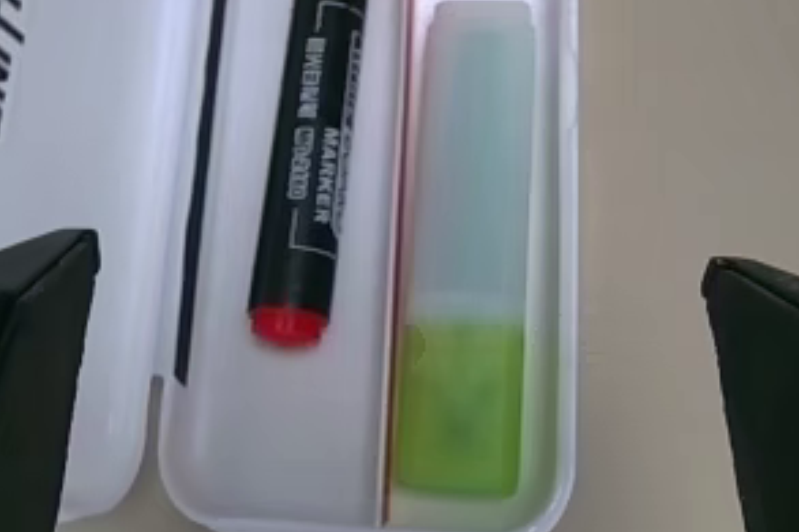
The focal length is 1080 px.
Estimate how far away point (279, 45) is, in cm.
26.3
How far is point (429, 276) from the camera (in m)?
0.237
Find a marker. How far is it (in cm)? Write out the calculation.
Location: (312, 129)
Endpoints: (281, 92), (351, 102)
Size in pixels = √((351 − 281)² + (102 − 92)²) = 71 px
Actual size ≈ 1.6 cm
Distance = focal length × actual size ÷ size in pixels = 1080 × 1.6 ÷ 71 = 24.3 cm
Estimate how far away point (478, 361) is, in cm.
22.6
